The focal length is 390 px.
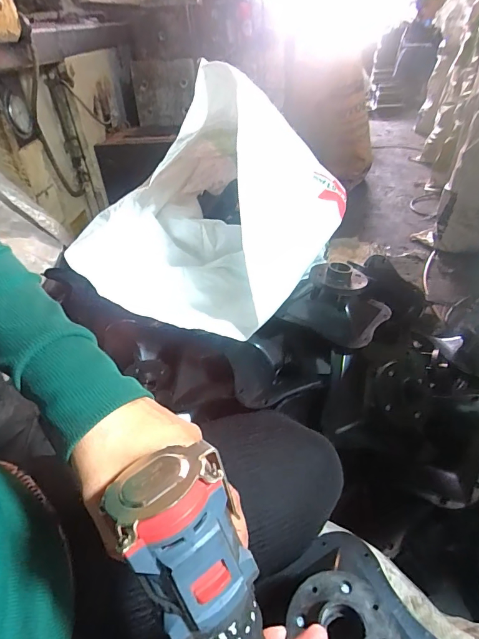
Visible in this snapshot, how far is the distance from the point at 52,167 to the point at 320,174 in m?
0.963

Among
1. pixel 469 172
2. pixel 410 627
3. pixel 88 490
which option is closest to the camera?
pixel 88 490

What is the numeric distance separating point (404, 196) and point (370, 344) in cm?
175.2

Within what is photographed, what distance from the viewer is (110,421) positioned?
24.1 cm

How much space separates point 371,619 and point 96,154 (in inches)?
61.36

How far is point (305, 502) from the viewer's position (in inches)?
17.38

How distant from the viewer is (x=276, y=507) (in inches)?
16.82

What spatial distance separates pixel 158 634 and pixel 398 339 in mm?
573

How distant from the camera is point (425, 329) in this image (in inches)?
41.11

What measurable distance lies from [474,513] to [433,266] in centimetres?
105.9

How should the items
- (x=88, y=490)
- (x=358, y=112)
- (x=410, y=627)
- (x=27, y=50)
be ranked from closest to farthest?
(x=88, y=490), (x=410, y=627), (x=27, y=50), (x=358, y=112)

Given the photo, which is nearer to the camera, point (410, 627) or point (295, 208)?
point (410, 627)

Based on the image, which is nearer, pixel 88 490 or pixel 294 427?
pixel 88 490

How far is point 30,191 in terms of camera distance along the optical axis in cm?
118.5

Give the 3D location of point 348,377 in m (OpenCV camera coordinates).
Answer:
(0.203, 0.108, 0.725)

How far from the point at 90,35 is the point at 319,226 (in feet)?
4.656

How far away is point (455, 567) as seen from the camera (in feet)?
2.134

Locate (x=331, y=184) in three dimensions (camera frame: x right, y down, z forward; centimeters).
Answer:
(17.1, -25.1, 72.6)

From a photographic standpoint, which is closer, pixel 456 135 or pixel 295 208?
pixel 295 208

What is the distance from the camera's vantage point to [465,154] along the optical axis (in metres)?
1.489

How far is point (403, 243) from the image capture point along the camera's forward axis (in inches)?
64.34

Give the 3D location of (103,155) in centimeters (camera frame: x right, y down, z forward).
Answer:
(-50.5, -61.2, 145.4)

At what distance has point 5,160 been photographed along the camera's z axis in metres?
1.116
